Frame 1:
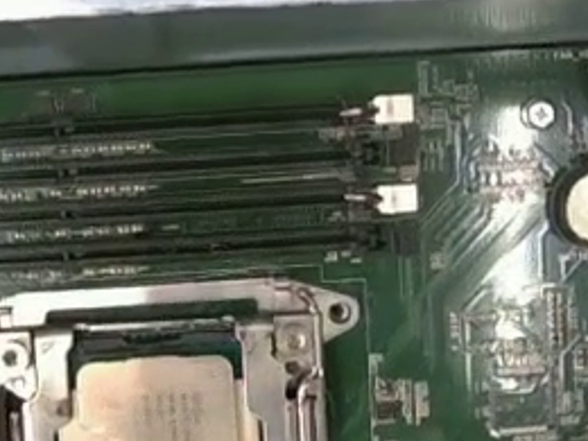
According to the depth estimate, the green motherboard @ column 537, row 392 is 24.0 cm from the camera.
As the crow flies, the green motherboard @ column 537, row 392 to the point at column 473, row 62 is 8.7 cm.
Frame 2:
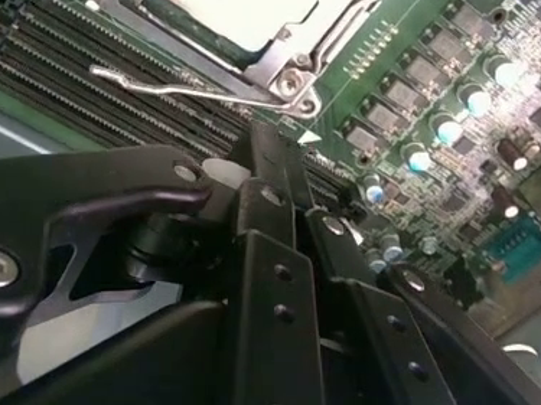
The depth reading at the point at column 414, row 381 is 8.3 cm.
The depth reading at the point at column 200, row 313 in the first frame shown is 22.4 cm.
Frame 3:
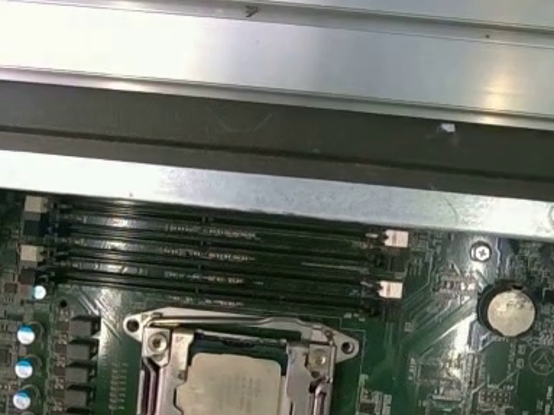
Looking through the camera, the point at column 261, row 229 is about 24.9 cm away.
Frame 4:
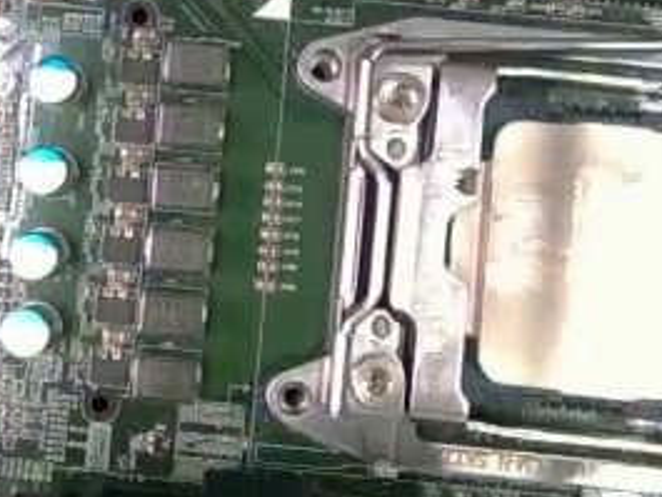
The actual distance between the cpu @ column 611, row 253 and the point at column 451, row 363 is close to 3.2 cm.
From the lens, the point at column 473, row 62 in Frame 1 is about 23.0 cm away.
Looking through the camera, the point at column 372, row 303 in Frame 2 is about 9.8 cm away.
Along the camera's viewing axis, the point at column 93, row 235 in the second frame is 9.3 cm out.
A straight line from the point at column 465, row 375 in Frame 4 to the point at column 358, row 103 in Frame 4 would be 4.8 cm long.
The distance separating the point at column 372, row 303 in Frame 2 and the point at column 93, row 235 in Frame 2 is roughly 4.8 cm.
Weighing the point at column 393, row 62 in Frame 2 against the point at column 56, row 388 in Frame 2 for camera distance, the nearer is the point at column 56, row 388 in Frame 2.
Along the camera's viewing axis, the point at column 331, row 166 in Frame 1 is 22.6 cm out.
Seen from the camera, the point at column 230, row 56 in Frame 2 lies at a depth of 19.0 cm.
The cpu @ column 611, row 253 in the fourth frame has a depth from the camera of 16.8 cm.
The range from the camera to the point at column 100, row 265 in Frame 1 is 22.2 cm.
